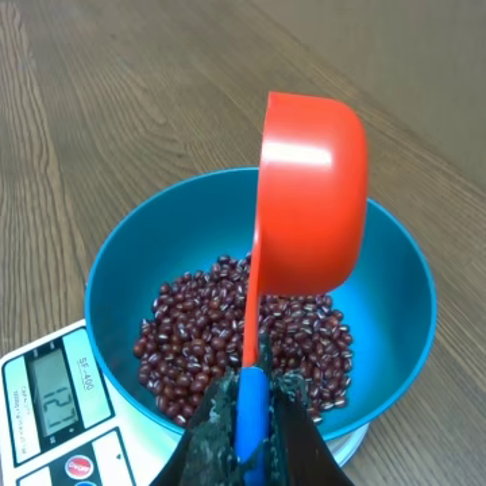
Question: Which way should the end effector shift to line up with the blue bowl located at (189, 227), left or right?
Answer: left

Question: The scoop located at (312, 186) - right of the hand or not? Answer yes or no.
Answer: Yes

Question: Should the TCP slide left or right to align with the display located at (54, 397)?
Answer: left

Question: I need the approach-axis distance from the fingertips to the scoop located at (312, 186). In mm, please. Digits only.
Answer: 33

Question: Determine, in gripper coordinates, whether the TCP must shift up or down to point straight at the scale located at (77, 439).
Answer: down

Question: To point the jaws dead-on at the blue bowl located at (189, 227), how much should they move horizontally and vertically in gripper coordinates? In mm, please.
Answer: 49 left, then 36 down

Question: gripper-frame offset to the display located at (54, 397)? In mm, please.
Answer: 125 left, then 120 down, then 123 forward

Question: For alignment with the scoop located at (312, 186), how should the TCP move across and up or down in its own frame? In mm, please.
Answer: 12 right, then 38 up

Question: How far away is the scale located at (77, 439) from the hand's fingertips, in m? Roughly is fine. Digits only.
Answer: 0.19

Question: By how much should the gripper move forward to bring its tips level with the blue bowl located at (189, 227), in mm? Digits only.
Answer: 184

